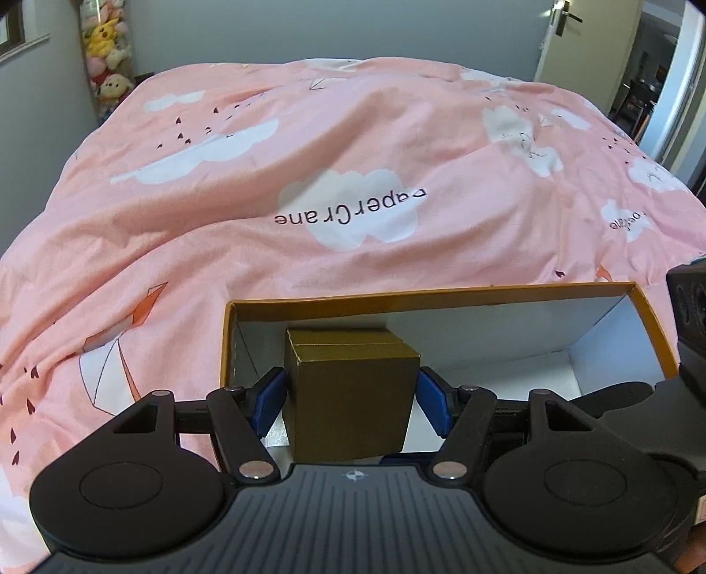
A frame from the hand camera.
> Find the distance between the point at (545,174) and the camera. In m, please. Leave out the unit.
0.429
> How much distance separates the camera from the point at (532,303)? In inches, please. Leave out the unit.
7.4
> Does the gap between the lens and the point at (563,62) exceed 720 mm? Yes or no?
yes
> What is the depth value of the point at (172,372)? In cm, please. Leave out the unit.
20.1
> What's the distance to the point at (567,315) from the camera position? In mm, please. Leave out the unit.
212
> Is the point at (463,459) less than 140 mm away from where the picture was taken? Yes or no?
yes
